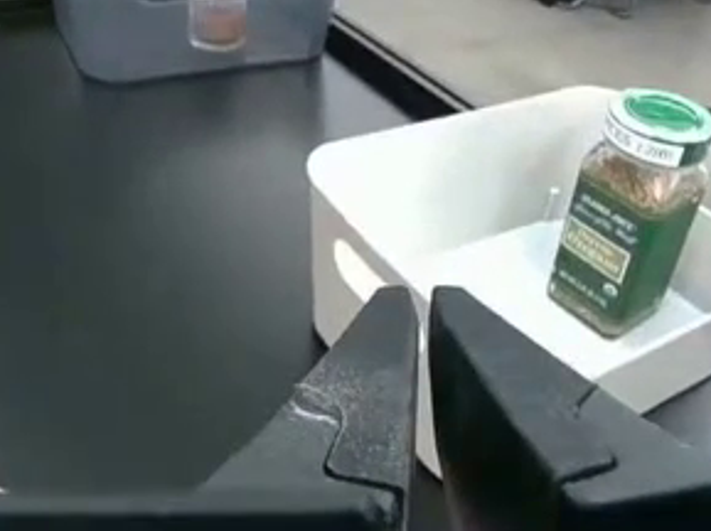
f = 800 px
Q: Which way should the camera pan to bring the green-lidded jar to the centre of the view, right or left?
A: right
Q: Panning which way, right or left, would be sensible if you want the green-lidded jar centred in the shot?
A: right
